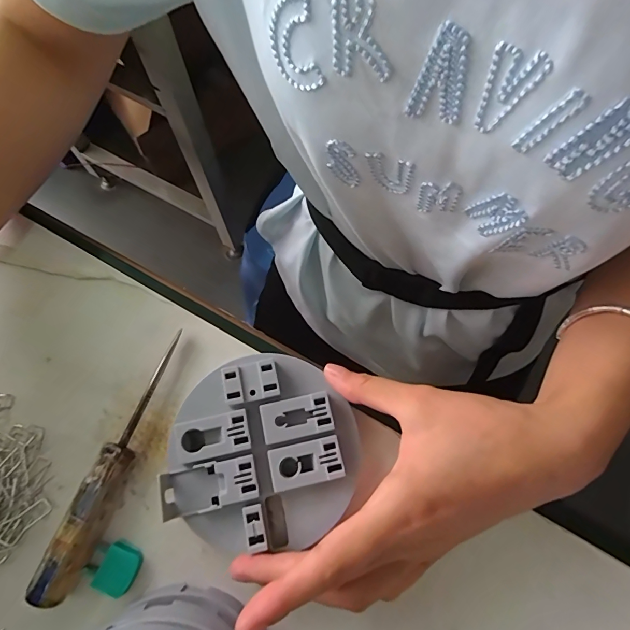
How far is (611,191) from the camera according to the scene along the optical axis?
0.150 m

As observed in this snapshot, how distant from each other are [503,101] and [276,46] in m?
0.093

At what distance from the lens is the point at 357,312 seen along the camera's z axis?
361 mm

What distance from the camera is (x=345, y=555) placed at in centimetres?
16.2

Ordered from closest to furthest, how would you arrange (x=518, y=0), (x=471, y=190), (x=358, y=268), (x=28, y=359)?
(x=518, y=0) < (x=471, y=190) < (x=28, y=359) < (x=358, y=268)

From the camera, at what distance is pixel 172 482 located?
0.703 feet

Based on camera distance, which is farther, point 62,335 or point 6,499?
point 62,335

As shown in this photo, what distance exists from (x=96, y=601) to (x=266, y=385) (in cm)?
13.9

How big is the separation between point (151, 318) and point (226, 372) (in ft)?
0.233

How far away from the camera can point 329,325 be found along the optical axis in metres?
0.408

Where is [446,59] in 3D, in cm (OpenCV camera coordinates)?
(4.7, -9.2, 14.5)

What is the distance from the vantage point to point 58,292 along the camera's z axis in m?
0.262

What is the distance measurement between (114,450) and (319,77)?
20.7 cm

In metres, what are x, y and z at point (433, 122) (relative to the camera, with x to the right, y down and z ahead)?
(0.048, -0.078, 0.163)

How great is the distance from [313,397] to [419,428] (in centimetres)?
5.9

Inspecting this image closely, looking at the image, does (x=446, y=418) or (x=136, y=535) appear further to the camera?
(x=136, y=535)

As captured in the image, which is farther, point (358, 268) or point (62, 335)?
point (358, 268)

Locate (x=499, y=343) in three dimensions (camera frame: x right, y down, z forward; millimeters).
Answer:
(156, 24, 341)

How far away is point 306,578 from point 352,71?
20.0 centimetres

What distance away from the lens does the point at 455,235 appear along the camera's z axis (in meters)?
0.212

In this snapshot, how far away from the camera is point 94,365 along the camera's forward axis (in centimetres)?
24.9

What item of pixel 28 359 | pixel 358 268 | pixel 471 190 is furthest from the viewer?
pixel 358 268

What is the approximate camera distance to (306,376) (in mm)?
230
